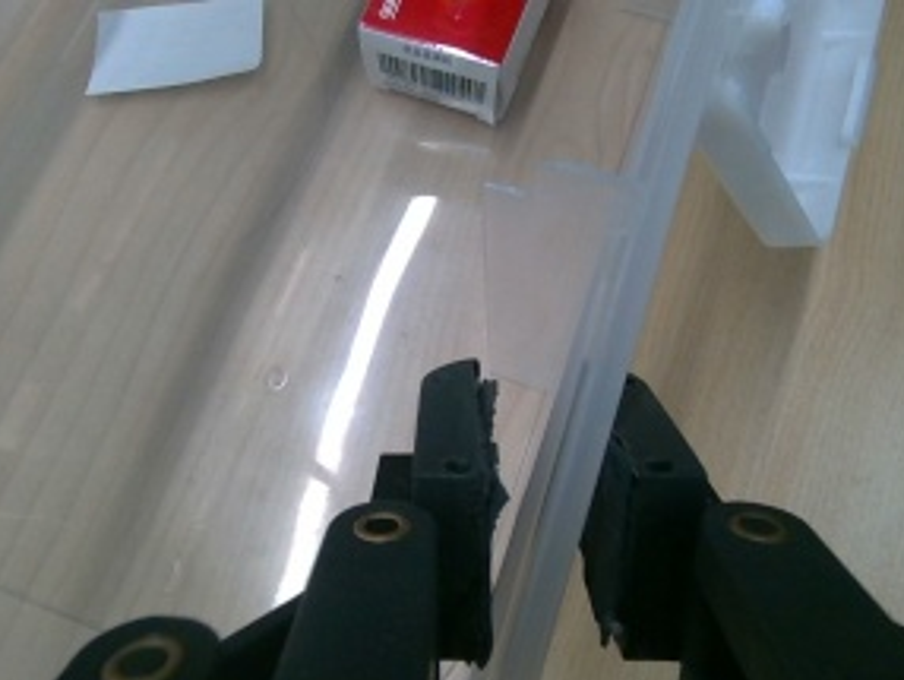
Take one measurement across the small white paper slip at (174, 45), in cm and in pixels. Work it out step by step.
Physical size ≈ 5.0 cm
Edge pixels: (95, 53), (259, 38)
Size in the image = √((259 − 95)² + (53 − 38)²) = 165 px
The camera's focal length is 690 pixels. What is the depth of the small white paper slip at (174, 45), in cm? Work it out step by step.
Distance from the camera = focal length × physical size / size in the image = 690 × 5.0 / 165 = 20.9 cm
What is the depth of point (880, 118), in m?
0.190
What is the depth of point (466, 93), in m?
0.186
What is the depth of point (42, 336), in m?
0.182
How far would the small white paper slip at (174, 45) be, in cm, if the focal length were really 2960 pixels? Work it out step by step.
Distance from the camera = focal length × physical size / size in the image = 2960 × 5.0 / 165 = 89.7 cm
